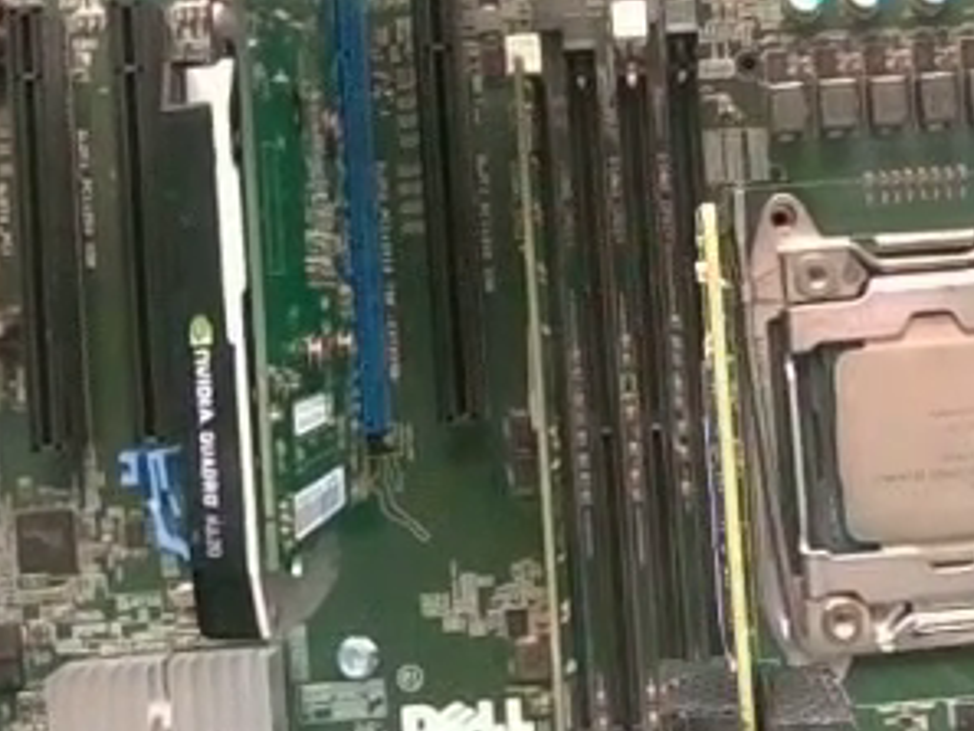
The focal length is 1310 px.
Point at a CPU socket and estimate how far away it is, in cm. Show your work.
Position in the image: (929, 411)
Edges: (928, 234), (953, 643)
Span in pixels = sqrt((953 - 928)^2 + (643 - 234)^2) = 410 px
Physical span ≈ 8.2 cm
Distance = focal length * physical span / span in pixels = 1310 * 8.2 / 410 = 26.2 cm
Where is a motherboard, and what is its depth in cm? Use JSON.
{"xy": [385, 231], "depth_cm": 26.7}
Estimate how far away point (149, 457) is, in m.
0.250
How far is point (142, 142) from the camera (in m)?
0.261
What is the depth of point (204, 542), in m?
0.195
